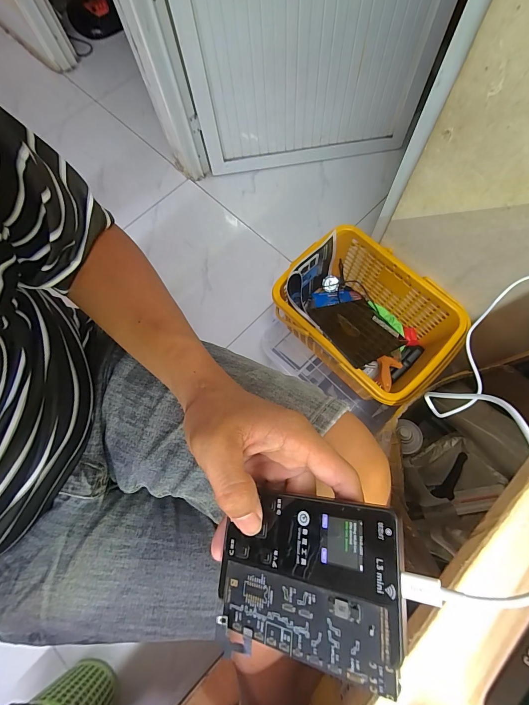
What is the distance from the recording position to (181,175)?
1.176 m

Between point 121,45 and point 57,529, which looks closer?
point 57,529

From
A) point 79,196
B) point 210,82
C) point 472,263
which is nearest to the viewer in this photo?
point 79,196

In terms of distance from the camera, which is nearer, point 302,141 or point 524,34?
point 524,34

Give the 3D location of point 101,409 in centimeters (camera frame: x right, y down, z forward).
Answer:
(-17.7, 6.2, 35.2)

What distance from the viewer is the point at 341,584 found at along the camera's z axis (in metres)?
0.157

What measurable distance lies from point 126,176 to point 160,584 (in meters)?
1.362

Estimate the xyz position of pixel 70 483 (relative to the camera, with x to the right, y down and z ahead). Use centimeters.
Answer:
(-19.6, 13.4, 32.9)

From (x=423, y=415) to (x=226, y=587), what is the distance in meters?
0.635

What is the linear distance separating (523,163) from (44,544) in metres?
0.683

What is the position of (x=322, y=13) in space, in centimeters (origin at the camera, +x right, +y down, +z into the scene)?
(17.0, -97.0, 89.1)

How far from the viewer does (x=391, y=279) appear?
0.683 m

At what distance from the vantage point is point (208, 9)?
2.560 feet

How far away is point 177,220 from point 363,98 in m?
0.744

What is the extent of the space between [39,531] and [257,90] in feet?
4.120

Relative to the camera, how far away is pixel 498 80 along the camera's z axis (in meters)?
0.332

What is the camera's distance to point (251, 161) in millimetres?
1131

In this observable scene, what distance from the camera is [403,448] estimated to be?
537mm

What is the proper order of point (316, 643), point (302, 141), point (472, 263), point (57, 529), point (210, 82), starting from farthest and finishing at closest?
point (302, 141) > point (210, 82) > point (472, 263) > point (57, 529) > point (316, 643)

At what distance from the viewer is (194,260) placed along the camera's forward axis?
1.098 meters

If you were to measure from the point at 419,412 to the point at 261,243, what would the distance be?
73.5 cm

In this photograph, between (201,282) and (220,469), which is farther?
(201,282)

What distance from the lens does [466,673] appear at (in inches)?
6.86
